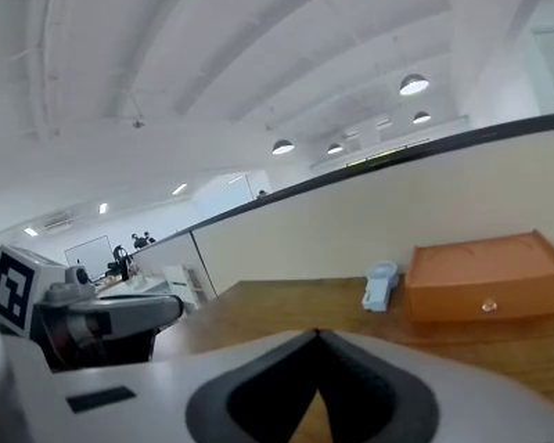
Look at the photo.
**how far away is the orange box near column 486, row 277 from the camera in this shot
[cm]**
approximately 19.1 centimetres

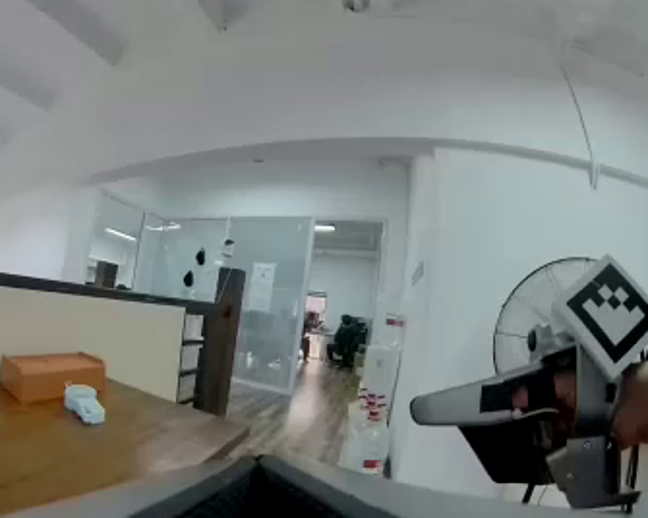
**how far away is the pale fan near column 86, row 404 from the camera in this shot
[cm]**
approximately 42.3 centimetres

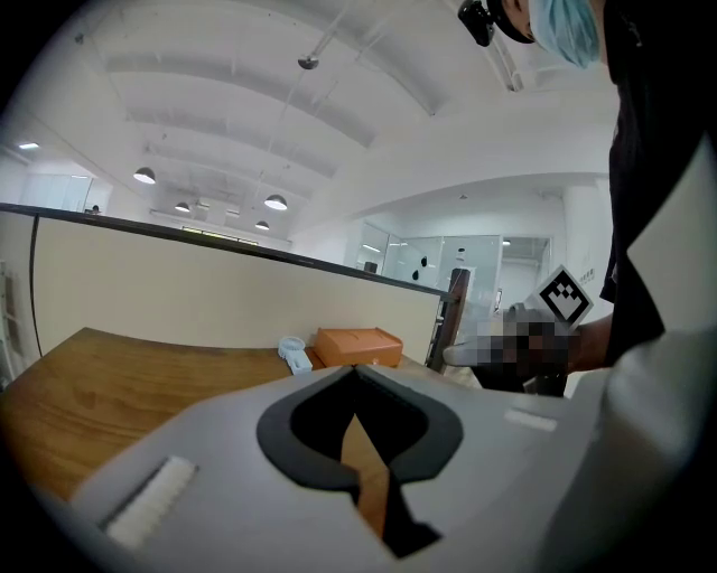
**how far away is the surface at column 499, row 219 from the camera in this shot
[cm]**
approximately 251.4 centimetres

